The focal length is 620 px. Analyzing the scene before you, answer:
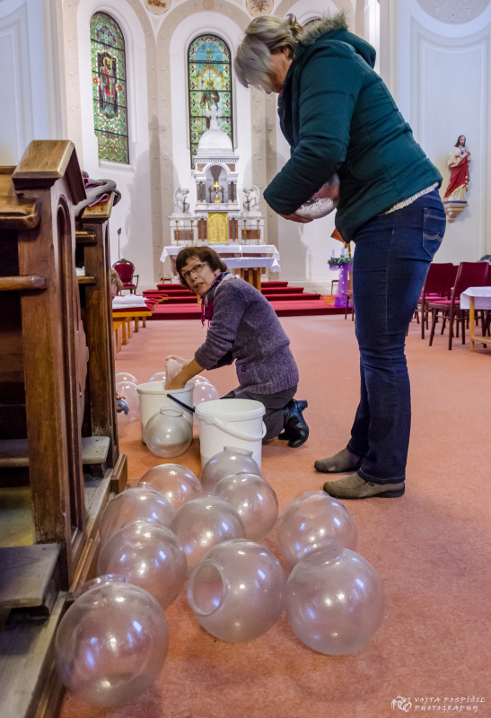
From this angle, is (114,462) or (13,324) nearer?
(13,324)

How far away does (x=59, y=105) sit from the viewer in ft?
28.3

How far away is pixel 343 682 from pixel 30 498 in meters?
0.95

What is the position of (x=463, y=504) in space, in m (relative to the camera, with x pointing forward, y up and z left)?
(1.88, -0.44, -0.66)

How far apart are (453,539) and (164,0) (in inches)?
545

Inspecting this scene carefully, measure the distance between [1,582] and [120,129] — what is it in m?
13.0

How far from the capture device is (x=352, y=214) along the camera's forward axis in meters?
1.84

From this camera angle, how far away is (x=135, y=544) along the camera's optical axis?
120cm

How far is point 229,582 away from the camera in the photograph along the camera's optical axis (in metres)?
1.05

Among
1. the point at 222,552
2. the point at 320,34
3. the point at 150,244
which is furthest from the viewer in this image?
the point at 150,244

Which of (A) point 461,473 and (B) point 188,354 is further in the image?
(B) point 188,354

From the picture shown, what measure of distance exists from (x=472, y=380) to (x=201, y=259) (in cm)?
239

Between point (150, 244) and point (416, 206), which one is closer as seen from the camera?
point (416, 206)

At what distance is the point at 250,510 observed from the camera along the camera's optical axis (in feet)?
4.91

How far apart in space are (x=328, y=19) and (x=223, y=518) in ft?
4.66

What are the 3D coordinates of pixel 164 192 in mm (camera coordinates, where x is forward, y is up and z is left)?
(13109, 3519, 1707)

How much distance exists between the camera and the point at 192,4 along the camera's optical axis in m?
13.0

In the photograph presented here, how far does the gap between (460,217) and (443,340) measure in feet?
18.8

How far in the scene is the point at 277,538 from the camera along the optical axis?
145cm

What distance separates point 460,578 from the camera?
1.42 m

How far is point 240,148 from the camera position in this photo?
13.5 metres

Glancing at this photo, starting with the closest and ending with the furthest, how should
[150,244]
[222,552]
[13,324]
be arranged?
[222,552] → [13,324] → [150,244]

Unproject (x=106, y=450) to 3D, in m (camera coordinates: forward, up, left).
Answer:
(1.86, -0.27, 0.42)
